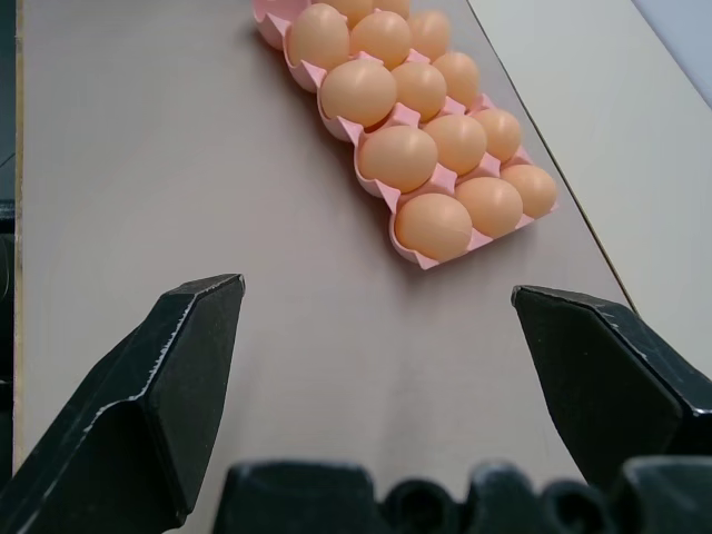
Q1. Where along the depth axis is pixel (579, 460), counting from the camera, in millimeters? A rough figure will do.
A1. 79 millimeters

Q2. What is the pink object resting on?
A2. table

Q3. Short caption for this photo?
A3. Gripper facing a pink egg carton

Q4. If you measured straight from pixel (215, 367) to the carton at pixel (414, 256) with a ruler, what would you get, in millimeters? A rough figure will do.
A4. 167 millimeters

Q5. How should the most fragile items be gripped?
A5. gently, with light force

